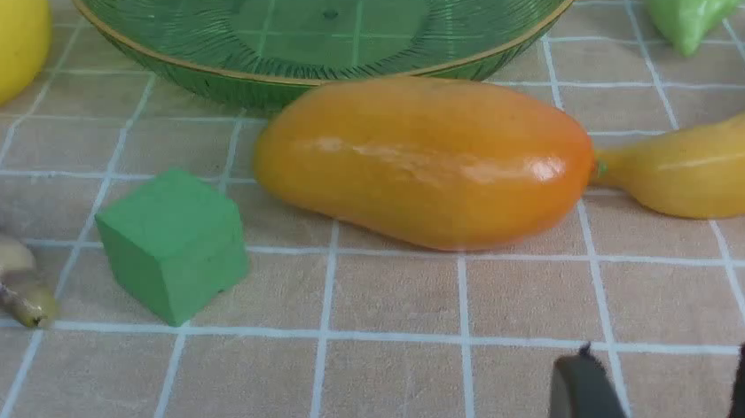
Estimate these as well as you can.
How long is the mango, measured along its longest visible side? Roughly 118 mm
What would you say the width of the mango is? Roughly 60 mm
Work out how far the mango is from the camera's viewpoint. Roughly 269 mm
